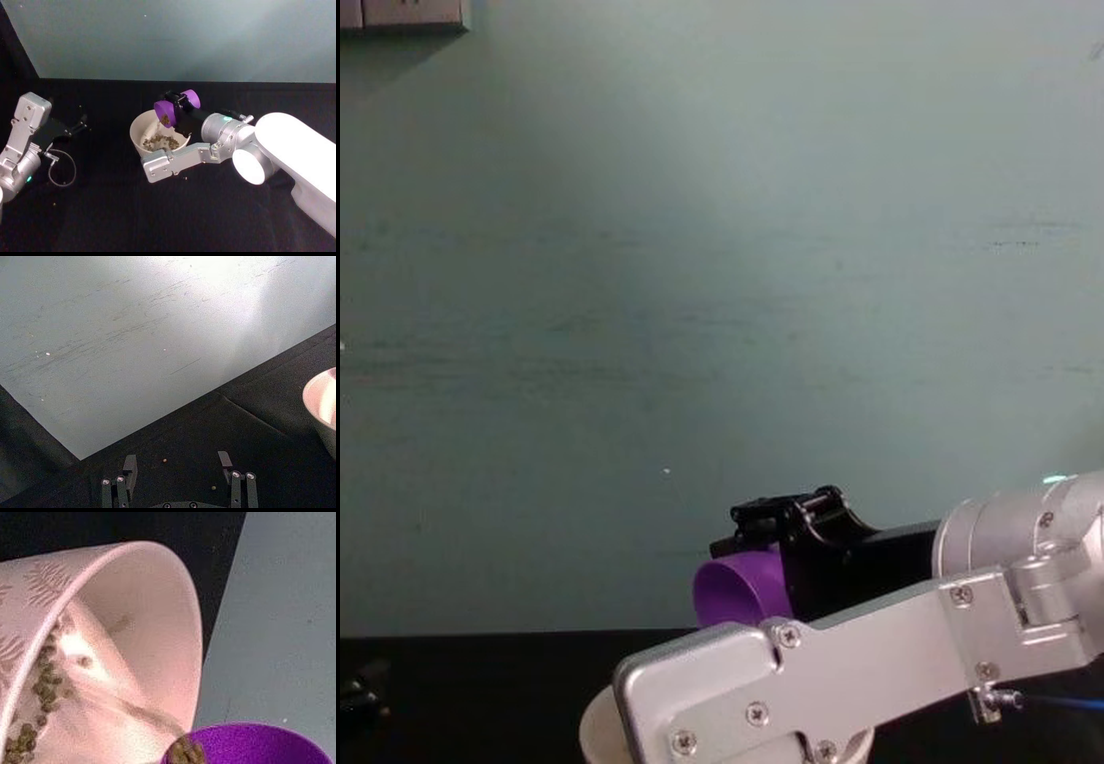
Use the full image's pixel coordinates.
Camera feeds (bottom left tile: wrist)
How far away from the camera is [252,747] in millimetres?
161

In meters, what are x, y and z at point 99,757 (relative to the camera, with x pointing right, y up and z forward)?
(-0.032, -0.057, 0.232)

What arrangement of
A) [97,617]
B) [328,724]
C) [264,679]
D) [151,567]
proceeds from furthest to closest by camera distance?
[264,679] → [328,724] → [97,617] → [151,567]

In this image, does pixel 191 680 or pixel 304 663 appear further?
pixel 304 663

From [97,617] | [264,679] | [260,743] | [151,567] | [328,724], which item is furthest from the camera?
[264,679]

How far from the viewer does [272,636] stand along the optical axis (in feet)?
2.445

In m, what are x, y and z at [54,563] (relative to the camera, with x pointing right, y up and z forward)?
(-0.036, 0.024, 0.151)

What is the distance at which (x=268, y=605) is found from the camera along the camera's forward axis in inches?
29.96

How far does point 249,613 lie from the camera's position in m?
0.771

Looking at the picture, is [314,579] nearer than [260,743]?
No

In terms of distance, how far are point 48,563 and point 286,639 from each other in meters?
0.625

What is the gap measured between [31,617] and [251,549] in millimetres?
711

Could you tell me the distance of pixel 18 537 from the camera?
21.8 centimetres

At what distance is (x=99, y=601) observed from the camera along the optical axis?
21.5cm

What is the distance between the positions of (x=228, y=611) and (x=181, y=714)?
56.5 cm

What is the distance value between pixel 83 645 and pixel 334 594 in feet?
1.919

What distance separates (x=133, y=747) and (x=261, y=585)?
0.586 meters

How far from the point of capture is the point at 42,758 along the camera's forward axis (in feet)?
0.751

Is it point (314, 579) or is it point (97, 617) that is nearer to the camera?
point (97, 617)

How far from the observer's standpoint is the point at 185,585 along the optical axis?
199 millimetres

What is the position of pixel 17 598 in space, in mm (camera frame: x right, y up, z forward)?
(-43, 12, 139)

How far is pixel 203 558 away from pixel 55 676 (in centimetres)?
21.3

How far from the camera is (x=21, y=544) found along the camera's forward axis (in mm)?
221
